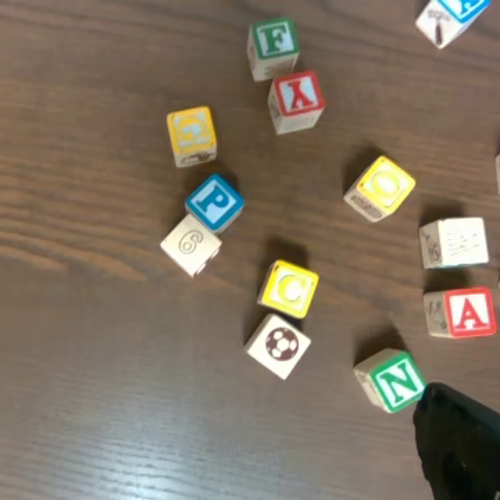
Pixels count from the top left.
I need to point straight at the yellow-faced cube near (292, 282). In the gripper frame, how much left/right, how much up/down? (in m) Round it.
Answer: It's 0.07 m to the right and 0.08 m down in the gripper's frame.
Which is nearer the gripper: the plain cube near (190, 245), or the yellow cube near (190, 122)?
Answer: The plain cube is nearer.
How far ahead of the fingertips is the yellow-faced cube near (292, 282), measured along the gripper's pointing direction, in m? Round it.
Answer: Approximately 0.18 m.
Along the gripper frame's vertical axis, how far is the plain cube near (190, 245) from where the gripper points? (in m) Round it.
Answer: In the end effector's frame, the vertical correction needed to align with the plain cube near (190, 245) is 0.06 m down.
